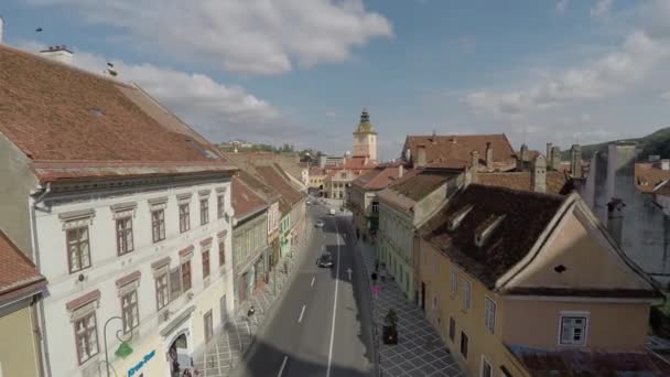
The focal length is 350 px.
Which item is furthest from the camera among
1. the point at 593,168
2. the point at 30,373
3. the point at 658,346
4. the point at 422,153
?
the point at 422,153

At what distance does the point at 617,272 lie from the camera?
532 inches

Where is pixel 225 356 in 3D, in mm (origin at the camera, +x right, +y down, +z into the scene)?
(-6163, 9445, 19906)

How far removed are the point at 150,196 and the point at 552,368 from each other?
678 inches

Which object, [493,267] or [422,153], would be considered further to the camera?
[422,153]

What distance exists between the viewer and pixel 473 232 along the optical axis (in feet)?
64.0

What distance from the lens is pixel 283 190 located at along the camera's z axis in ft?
163

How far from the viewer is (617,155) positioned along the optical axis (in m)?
20.9

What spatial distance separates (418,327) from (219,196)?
51.2 ft

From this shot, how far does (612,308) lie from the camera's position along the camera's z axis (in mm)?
13562

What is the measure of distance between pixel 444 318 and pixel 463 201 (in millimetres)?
7905

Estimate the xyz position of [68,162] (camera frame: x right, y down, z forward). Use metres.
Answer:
(-8.42, -0.82, 11.20)

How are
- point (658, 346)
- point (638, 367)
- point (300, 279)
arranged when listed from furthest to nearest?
point (300, 279) → point (658, 346) → point (638, 367)

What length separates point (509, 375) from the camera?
13.7 meters

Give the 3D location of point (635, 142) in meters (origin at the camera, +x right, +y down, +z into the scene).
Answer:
(16.89, -2.57, 19.92)

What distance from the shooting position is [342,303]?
92.0 ft

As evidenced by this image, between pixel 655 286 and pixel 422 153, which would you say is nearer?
pixel 655 286

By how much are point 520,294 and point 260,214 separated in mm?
22321

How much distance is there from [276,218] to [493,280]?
26.1 meters

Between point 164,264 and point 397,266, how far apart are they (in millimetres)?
21518

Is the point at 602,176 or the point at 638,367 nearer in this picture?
the point at 638,367

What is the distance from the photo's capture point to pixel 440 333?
72.8ft

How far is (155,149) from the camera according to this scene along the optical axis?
17.1 metres
